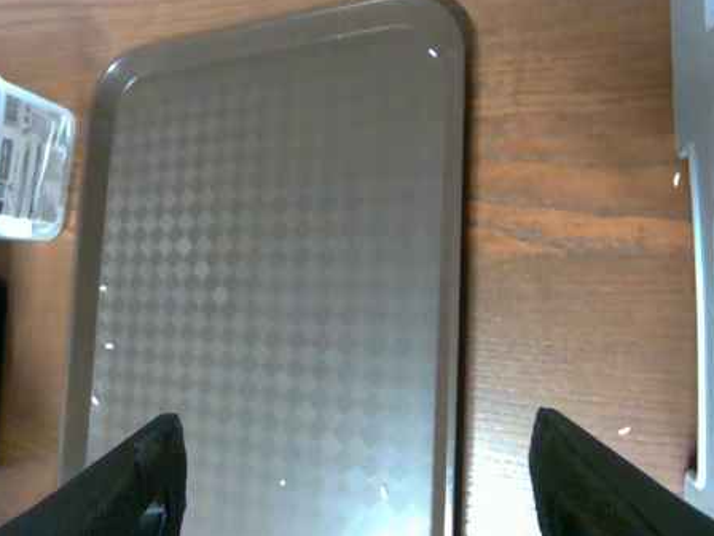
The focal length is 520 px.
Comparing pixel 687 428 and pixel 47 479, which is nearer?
pixel 687 428

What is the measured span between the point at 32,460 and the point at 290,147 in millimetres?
334

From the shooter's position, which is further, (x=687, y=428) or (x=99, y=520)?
(x=687, y=428)

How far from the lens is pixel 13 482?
0.429 m

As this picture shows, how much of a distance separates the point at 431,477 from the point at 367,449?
40mm

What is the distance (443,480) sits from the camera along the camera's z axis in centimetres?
28.5

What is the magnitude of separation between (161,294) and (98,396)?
0.098 m

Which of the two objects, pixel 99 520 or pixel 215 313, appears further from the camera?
pixel 215 313

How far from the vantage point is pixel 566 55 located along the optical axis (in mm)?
283

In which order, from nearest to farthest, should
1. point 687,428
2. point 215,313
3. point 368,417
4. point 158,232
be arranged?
point 687,428, point 368,417, point 215,313, point 158,232

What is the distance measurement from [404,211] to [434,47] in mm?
102

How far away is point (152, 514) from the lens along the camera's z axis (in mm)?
90

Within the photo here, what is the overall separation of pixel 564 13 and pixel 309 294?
8.68 inches

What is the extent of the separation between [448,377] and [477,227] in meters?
0.086

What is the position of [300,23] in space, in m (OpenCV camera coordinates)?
(-0.038, -0.164, 0.345)

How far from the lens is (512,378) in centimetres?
28.1

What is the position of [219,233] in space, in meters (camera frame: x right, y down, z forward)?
(-0.097, -0.024, 0.364)

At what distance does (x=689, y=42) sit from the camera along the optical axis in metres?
0.232

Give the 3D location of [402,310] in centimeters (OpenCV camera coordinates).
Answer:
(2.7, 2.5, 30.6)

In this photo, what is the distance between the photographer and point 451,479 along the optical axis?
0.930ft

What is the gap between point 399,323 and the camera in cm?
30.6

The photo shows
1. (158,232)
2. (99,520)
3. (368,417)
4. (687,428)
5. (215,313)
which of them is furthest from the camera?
(158,232)

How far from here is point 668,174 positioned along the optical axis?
259 millimetres
